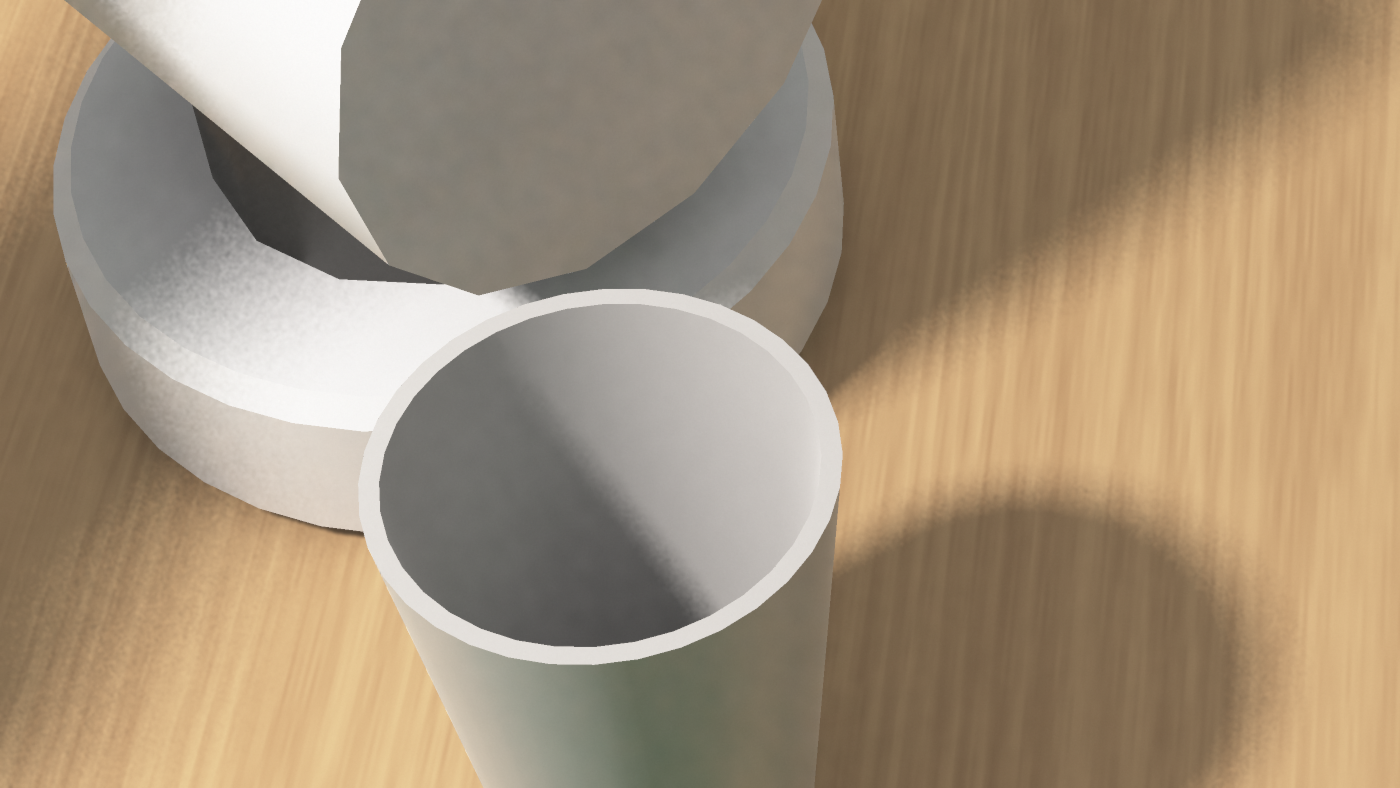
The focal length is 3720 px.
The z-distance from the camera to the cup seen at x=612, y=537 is 57.7 cm.
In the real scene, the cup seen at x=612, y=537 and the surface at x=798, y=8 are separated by 9.3 cm, point to point.
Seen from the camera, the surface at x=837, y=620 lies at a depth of 61.0 cm.
